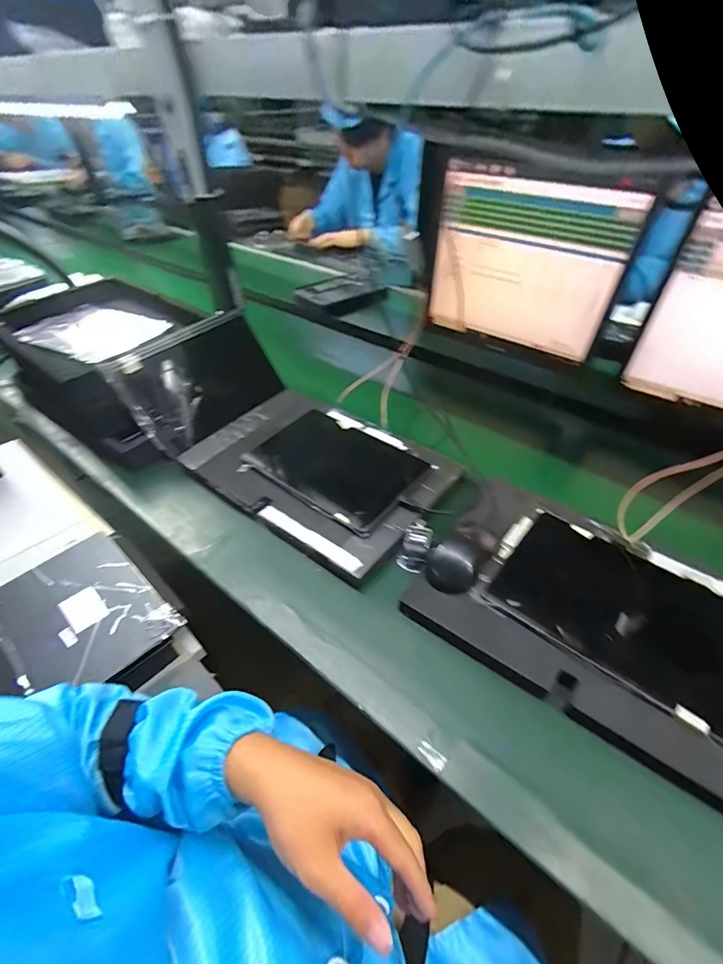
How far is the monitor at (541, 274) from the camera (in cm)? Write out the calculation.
Edges: (435, 245), (621, 278)
True span ≈ 35.0 cm
Span in pixels = √((621 − 435)² + (278 − 245)²) = 189 px
Focal length ≈ 390 px
Depth = focal length × true span / span in pixels = 390 × 35.0 / 189 = 72.2 cm
